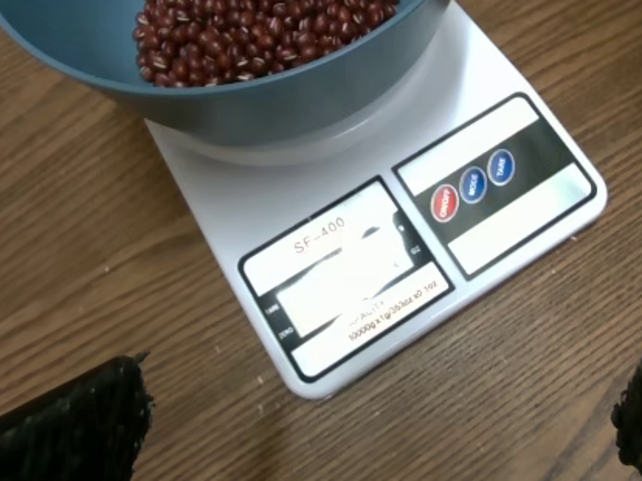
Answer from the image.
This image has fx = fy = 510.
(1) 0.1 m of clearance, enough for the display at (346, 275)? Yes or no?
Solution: yes
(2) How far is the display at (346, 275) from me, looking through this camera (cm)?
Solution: about 19.8 cm
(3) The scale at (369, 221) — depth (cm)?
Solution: about 20.5 cm
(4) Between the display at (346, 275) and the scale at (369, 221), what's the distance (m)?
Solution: about 0.024 m
